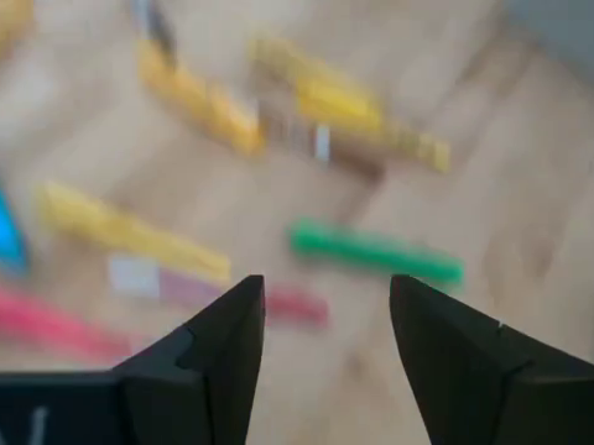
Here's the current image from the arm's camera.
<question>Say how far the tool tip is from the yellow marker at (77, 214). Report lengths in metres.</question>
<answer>about 0.227 m</answer>
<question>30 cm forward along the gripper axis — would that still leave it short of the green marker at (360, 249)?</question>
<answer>no</answer>
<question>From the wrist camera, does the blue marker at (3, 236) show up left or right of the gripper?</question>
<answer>left</answer>
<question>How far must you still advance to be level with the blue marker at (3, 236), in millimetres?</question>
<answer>about 132 mm</answer>
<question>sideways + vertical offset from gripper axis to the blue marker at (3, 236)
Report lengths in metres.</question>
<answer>left by 0.191 m; down by 0.034 m</answer>
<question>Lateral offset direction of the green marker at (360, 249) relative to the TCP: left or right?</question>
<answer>right</answer>
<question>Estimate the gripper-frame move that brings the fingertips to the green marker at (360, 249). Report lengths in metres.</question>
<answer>right by 0.037 m; down by 0.059 m; forward by 0.171 m</answer>
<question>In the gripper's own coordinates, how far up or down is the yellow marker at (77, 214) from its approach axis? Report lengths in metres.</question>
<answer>down by 0.029 m</answer>
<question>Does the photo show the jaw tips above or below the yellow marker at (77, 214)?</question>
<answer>below</answer>
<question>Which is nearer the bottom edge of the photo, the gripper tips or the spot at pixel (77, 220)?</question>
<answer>the gripper tips</answer>
